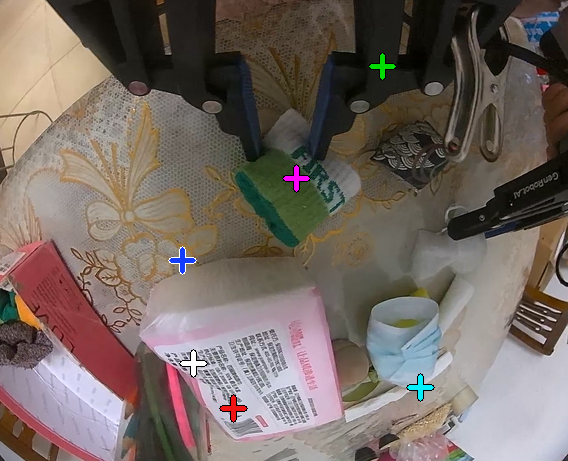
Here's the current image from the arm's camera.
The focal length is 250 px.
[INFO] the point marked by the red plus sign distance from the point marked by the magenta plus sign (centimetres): 14
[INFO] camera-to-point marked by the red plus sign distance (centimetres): 12
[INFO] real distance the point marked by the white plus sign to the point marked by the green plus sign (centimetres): 14
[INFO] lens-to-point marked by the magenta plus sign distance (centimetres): 11
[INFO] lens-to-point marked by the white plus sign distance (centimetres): 10
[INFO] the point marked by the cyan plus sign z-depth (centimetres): 33
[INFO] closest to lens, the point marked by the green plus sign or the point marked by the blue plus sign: point marked by the green plus sign
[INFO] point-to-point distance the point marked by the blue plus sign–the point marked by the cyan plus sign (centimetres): 45
